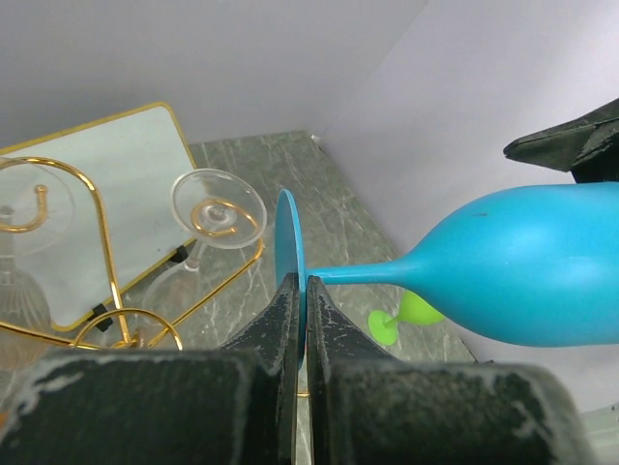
Is the spot at pixel 571,53 farther from the camera than the spot at pixel 109,209, or is it the other way around?
[A] the spot at pixel 109,209
[B] the spot at pixel 571,53
B

depth from camera for the spot at pixel 363,147
[A] 0.597 meters
[B] 0.958 meters
B

Tell me if the spot at pixel 95,174 is farther away than the spot at pixel 247,128.
[A] Yes
[B] No
B

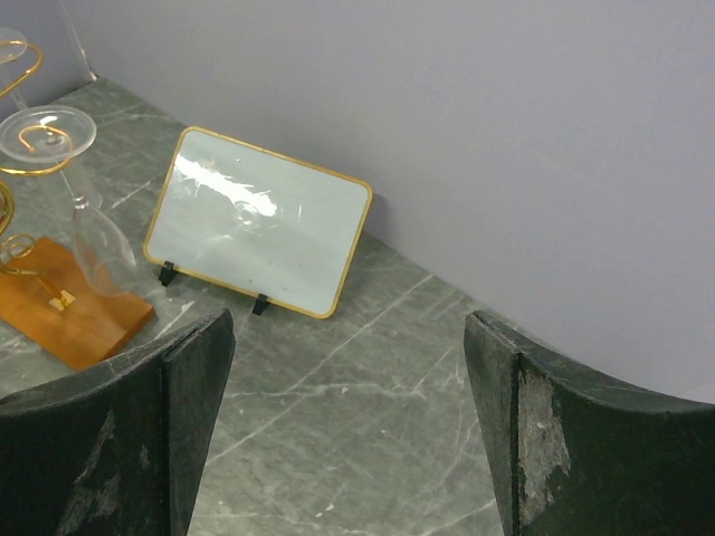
Is the spot at pixel 240,156 farther from the camera than the spot at pixel 131,283, or is it the other way around?
[A] the spot at pixel 131,283
[B] the spot at pixel 240,156
B

depth from camera for the spot at pixel 525,270
[A] 0.632 meters
[B] 1.171 meters
A

Tell me if the spot at pixel 517,375 is farther away than the spot at pixel 463,475.
[A] No
[B] Yes
A

